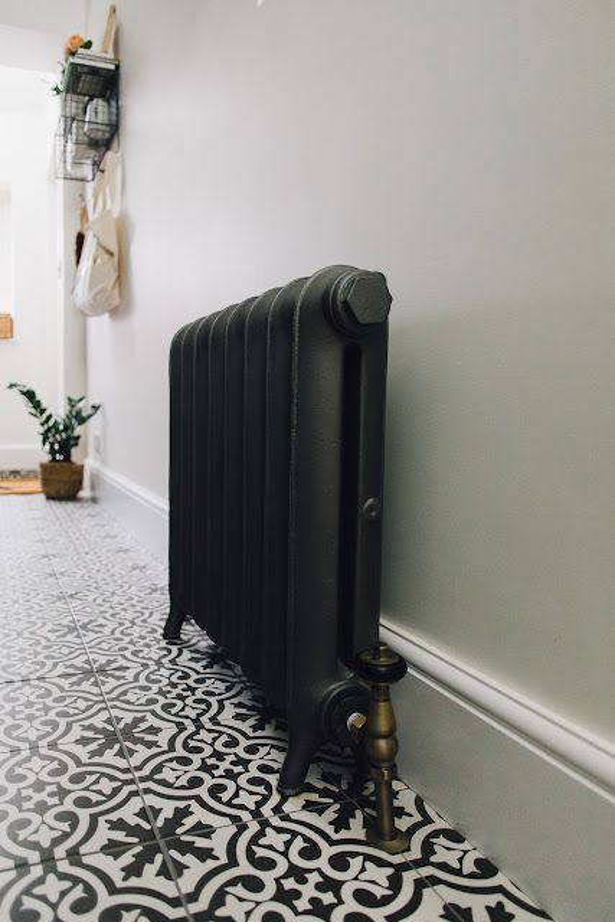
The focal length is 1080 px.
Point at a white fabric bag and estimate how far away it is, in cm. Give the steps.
Pixel: (101, 244)
Edges: (94, 316), (110, 151)
Apparent size = √((110 − 94)² + (316 − 151)²) = 166 px
Actual size ≈ 46.3 cm
Depth = focal length × actual size / apparent size = 1080 × 46.3 / 166 = 301.2 cm
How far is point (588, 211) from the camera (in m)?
1.033
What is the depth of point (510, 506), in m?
1.133
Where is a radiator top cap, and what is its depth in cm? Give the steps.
Pixel: (360, 301)
Edges: (339, 327), (383, 275)
Apparent size = √((383 − 339)² + (327 − 275)²) = 68 px
Actual size ≈ 7.4 cm
Depth = focal length × actual size / apparent size = 1080 × 7.4 / 68 = 117.5 cm
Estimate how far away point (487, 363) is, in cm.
116.5
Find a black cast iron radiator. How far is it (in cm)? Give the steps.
Pixel: (283, 491)
Edges: (283, 288), (287, 790)
Apparent size = √((287 − 283)² + (790 − 288)²) = 502 px
Actual size ≈ 57.7 cm
Depth = focal length × actual size / apparent size = 1080 × 57.7 / 502 = 124.1 cm
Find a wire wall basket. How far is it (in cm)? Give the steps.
Pixel: (87, 118)
Edges: (75, 179), (97, 62)
Apparent size = √((97 − 75)² + (179 − 62)²) = 119 px
Actual size ≈ 34.5 cm
Depth = focal length × actual size / apparent size = 1080 × 34.5 / 119 = 313.1 cm
